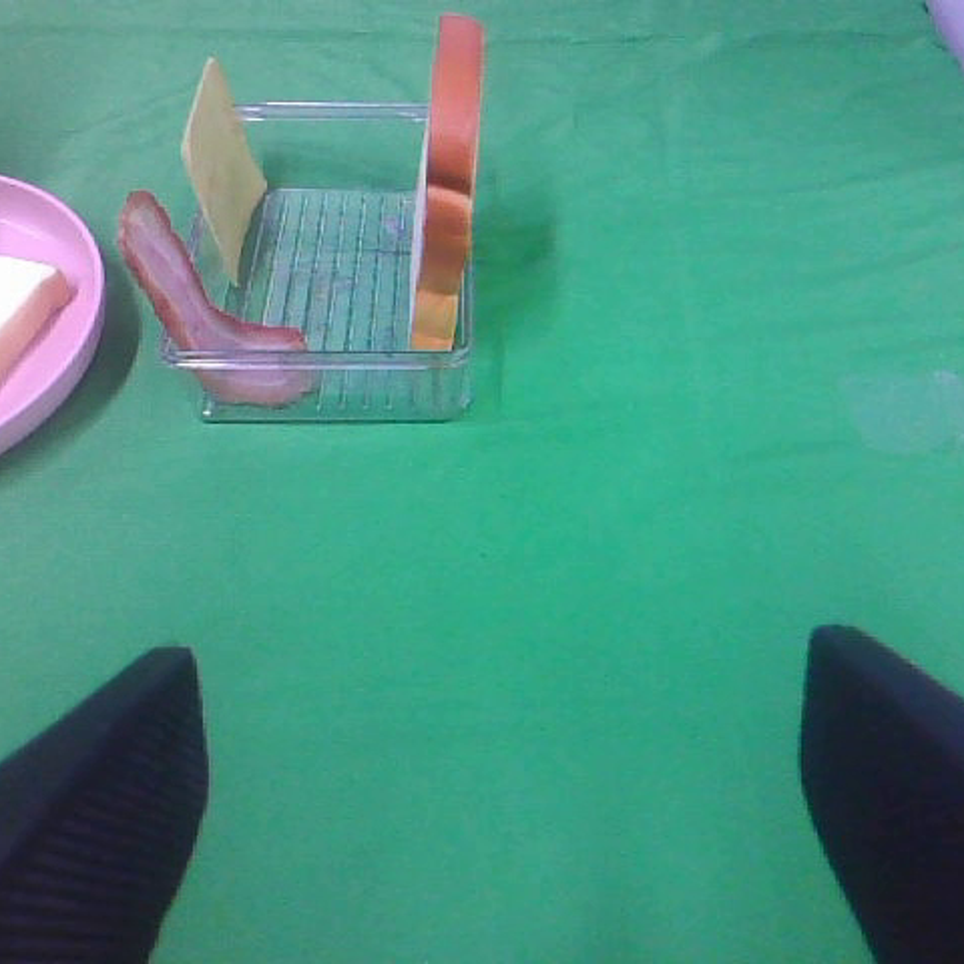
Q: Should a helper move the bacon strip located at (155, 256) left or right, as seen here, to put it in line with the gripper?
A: right
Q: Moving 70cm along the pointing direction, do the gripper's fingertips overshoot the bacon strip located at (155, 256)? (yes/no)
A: yes
